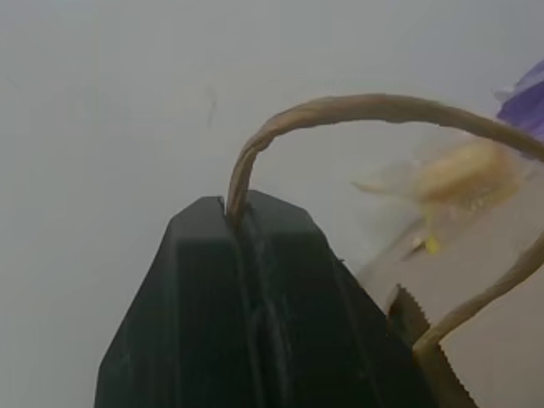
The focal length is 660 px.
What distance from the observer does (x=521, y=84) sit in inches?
27.56

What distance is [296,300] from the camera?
0.226ft

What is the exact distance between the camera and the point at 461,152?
2.127ft

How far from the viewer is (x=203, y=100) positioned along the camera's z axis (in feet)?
2.29

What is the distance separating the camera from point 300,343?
0.07 meters

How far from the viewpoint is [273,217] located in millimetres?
84

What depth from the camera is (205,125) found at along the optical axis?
0.69 metres

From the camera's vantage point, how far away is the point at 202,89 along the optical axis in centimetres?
69.7
